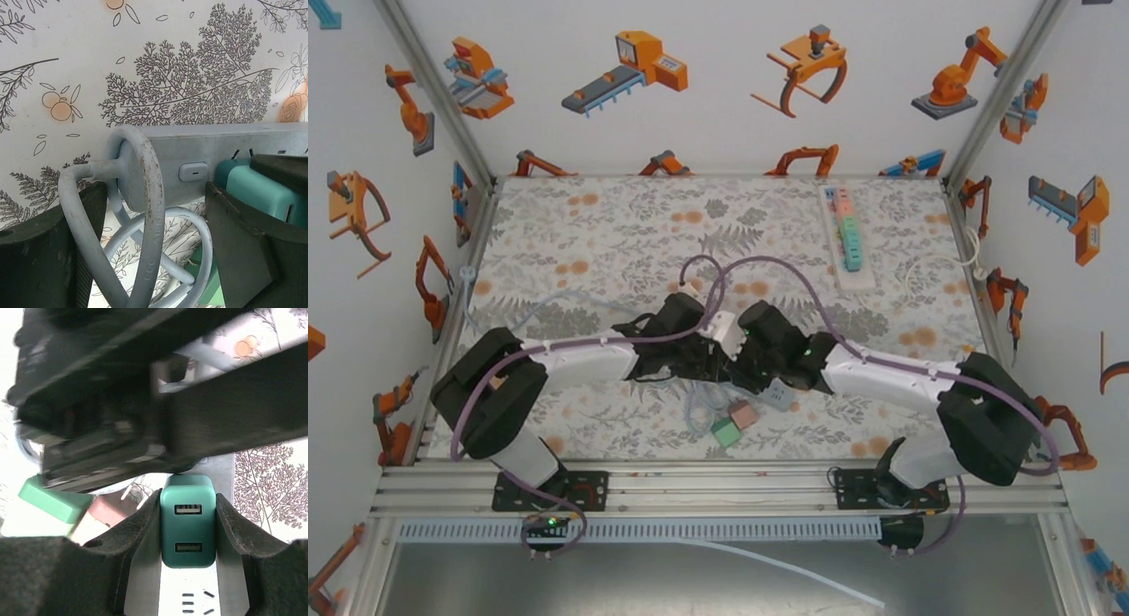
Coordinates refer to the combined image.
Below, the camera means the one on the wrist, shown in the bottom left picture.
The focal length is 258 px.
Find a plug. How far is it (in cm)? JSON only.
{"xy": [187, 530], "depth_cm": 11.7}
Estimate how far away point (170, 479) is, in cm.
13.1
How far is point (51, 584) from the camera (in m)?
0.031
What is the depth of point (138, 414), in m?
0.069
